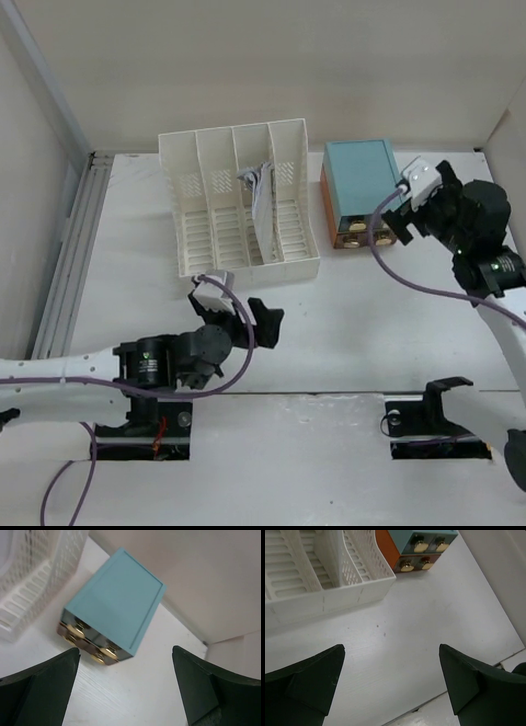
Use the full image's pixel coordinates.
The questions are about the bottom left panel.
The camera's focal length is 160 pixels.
Before I go further, how long is the box located at (116,595)?
about 26.3cm
What distance is the desk located at (134,693) from the camera at?
about 45.2cm
Tell me how wide the box located at (116,595) is.
about 16.0cm
how far between the box located at (116,595) and the desk located at (134,693)
about 27.6cm
How far from the camera would you say the box located at (116,595) is?
about 35.0cm
